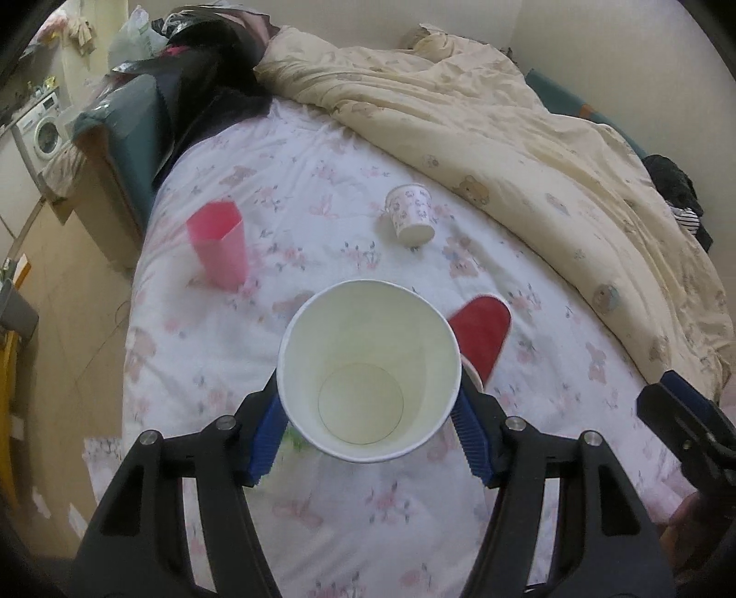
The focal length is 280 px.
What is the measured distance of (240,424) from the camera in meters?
0.074

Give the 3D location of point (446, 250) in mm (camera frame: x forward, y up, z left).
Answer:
(408, 66, -114)

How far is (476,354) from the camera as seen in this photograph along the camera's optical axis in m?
0.239

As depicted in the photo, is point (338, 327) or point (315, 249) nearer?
point (338, 327)

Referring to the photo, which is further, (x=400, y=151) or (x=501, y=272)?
(x=400, y=151)

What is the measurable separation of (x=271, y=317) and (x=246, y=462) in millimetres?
258

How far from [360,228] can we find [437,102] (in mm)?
457

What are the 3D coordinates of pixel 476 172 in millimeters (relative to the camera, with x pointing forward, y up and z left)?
(420, 206, -179)

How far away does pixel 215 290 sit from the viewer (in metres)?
0.310

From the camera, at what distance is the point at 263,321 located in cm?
30.2

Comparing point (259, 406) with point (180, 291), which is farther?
point (180, 291)

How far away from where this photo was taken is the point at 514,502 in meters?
0.044

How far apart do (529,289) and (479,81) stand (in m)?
0.897

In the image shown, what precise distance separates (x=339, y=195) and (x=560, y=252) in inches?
14.40

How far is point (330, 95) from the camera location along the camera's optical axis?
0.549 m

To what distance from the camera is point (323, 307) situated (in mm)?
113

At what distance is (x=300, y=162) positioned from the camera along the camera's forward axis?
0.459m
